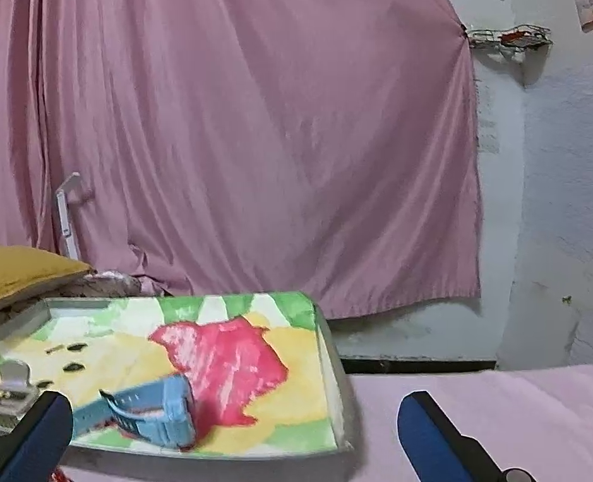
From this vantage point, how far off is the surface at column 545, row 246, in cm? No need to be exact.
116 centimetres
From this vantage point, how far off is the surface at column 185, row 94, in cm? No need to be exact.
125 centimetres
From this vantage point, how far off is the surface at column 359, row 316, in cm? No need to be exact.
143 centimetres
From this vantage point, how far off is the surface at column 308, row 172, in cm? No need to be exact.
127 centimetres
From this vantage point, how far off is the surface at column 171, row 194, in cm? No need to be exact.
135 centimetres
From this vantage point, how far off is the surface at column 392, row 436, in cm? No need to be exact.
26 centimetres
